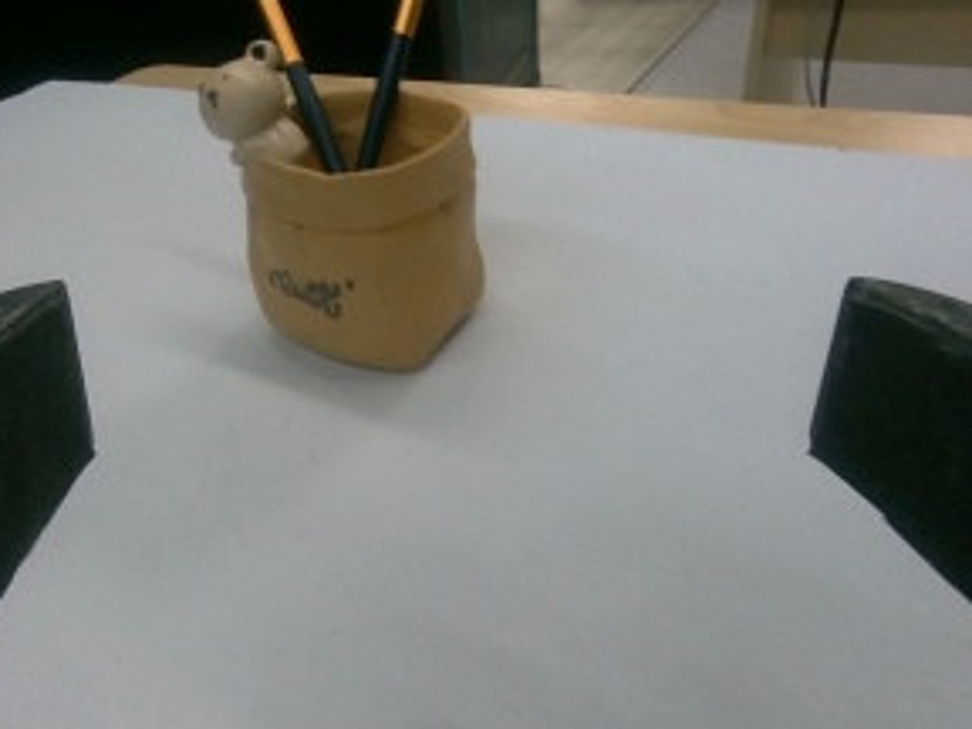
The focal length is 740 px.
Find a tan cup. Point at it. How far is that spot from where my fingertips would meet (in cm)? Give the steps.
Where the fingertips would meet: pixel (455, 366), depth ≈ 11.2 cm
Tan cup: pixel (366, 261), depth ≈ 22.9 cm
Ahead = object depth − fingertip depth = 22.9 − 11.2 = 11.7 cm
Right of the fingertips ≈ -1.8 cm
Down from the fingertips ≈ -2.6 cm
Total distance = √(ahead² + right² + down²) = √(11.7² + (-1.8)² + (-2.6)²) = 12.1 cm
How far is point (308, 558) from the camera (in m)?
0.20
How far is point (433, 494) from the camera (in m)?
0.21
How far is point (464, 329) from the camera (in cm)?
27.3
